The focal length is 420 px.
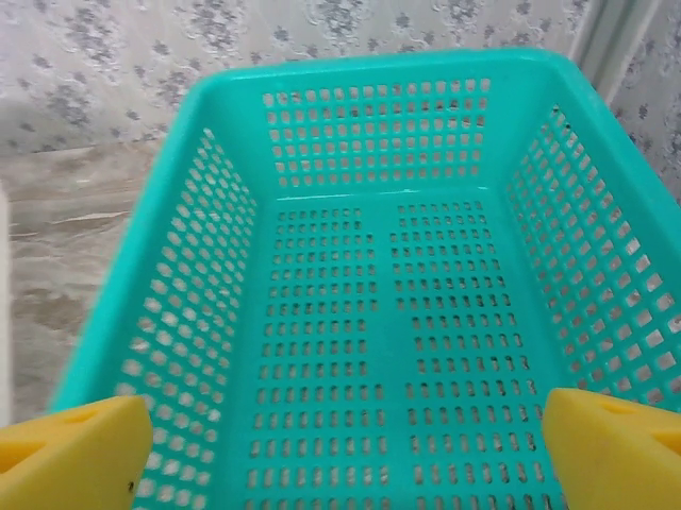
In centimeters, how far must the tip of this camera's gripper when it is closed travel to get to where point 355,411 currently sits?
15.9

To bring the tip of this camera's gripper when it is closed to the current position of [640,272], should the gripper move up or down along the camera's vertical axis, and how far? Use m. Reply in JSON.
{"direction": "up", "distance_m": 0.027}

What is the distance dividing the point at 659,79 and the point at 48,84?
0.58m

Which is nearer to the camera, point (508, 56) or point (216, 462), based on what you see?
point (216, 462)

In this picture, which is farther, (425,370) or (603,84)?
(603,84)

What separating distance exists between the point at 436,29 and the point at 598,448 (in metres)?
0.41

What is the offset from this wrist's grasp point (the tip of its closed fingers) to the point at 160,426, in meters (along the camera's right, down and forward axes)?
(-0.084, 0.042, 0.094)

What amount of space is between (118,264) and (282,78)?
0.18 m

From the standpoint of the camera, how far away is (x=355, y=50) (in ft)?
1.34

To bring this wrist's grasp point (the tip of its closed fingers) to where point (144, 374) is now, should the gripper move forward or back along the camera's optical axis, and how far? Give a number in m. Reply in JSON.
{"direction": "forward", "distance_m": 0.091}

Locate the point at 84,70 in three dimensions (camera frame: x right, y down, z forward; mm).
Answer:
(-253, -182, 403)

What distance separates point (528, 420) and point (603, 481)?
0.573ft

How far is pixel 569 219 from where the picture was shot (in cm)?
25.2

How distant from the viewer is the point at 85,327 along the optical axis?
0.562 feet

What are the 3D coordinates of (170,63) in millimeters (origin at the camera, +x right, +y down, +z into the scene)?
(-168, -189, 405)

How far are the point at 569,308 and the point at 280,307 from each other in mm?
185

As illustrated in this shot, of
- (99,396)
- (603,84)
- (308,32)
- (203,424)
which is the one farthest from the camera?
(603,84)

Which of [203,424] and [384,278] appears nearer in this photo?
[203,424]

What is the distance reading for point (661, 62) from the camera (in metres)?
0.36

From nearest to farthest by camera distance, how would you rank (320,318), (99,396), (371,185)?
(99,396) < (320,318) < (371,185)

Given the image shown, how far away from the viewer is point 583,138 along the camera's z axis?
243mm

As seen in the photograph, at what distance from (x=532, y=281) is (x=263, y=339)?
186mm

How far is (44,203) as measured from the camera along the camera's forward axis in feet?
1.24

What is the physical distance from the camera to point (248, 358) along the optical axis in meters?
0.27

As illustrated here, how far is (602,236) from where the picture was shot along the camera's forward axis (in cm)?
22.2

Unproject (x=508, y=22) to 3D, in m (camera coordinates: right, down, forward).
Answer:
(0.162, -0.227, 0.401)

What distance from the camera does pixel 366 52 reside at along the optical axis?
0.41 metres
